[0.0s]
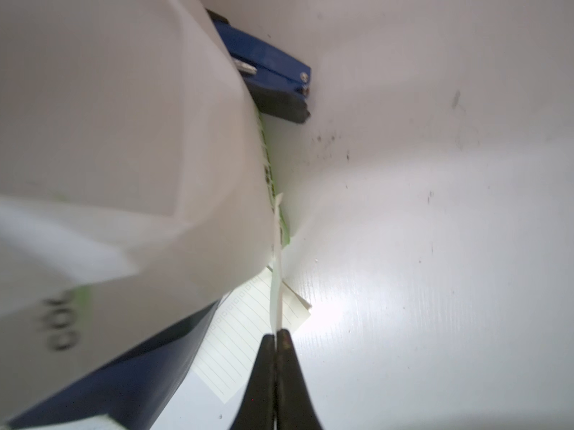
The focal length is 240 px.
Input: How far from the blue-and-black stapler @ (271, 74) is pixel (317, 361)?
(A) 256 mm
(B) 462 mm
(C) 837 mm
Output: A
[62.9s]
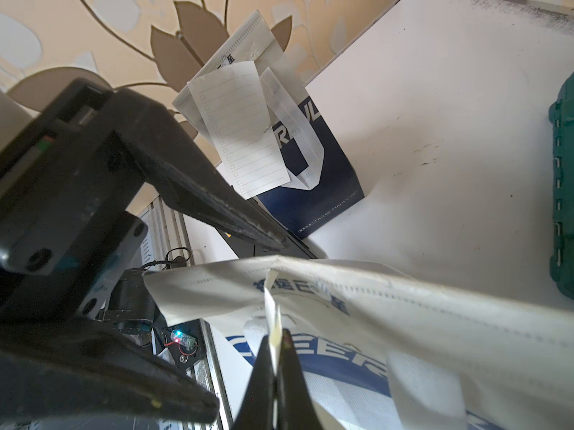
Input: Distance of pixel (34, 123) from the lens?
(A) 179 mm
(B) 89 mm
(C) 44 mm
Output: B
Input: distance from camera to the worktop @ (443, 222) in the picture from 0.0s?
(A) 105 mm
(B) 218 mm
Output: B
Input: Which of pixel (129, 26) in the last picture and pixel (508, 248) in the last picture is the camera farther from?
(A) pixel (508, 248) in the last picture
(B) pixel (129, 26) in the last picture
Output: B
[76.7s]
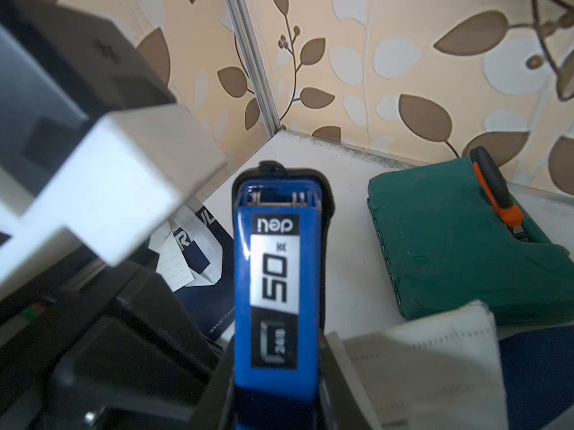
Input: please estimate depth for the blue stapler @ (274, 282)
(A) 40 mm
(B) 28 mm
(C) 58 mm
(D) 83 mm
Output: D
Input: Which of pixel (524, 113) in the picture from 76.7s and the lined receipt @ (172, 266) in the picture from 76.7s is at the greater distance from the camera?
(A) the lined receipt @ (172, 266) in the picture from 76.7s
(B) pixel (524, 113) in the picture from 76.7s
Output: B
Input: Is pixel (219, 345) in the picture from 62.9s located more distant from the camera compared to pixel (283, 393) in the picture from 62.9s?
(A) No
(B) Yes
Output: B
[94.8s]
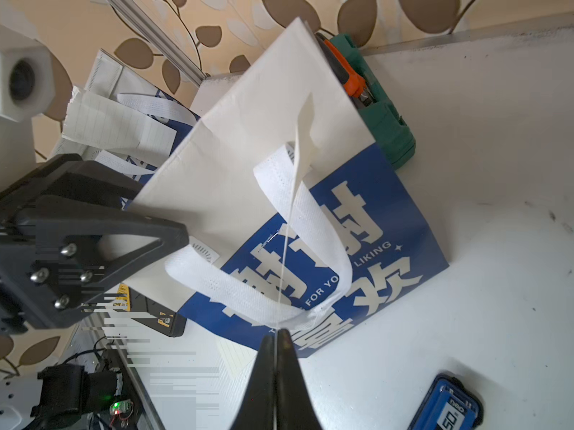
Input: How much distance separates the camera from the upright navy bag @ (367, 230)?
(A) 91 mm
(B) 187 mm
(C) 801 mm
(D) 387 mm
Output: B
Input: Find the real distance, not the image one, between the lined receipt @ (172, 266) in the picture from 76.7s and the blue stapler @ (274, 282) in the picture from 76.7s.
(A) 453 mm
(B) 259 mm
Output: B
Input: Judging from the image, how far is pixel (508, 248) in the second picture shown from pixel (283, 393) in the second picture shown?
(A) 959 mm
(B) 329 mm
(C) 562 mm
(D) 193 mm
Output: B
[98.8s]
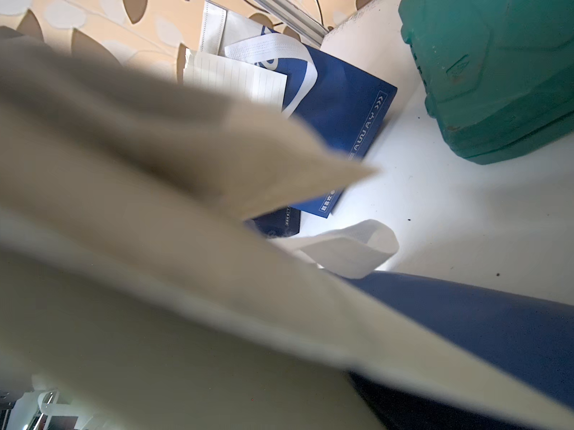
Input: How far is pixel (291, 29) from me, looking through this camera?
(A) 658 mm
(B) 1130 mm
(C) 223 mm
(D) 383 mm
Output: A
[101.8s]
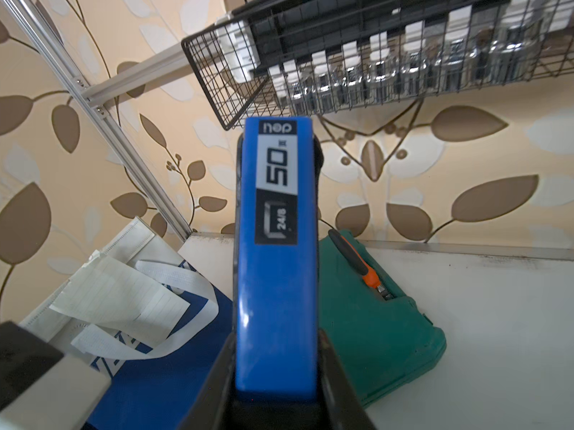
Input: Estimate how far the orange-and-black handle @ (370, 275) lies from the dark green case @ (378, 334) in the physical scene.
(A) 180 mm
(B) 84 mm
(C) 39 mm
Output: B
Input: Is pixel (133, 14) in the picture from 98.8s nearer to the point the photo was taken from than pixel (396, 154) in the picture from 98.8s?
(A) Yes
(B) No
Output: B
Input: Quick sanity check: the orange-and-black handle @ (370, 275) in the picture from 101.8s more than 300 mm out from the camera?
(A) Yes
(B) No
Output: A
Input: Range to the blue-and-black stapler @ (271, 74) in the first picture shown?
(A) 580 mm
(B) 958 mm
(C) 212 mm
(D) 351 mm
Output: C
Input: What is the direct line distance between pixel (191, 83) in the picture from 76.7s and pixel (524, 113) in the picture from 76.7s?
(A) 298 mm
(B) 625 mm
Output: B
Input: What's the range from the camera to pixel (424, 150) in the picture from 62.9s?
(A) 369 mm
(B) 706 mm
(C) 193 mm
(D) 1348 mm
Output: A
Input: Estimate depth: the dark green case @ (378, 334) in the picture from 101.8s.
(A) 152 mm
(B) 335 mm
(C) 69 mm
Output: B
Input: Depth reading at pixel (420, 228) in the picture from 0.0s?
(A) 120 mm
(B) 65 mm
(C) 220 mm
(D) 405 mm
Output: C
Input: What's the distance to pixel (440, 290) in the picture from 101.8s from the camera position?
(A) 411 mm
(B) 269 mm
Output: A
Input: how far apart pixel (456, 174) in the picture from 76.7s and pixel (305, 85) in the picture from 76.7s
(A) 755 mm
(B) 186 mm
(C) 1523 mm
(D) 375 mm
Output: D
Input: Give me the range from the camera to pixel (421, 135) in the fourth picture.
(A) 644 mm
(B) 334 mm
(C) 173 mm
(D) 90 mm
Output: B
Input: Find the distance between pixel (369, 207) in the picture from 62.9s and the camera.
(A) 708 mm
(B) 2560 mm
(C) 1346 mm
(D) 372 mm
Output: D
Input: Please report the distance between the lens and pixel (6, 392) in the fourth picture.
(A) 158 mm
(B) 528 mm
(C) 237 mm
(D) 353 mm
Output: D
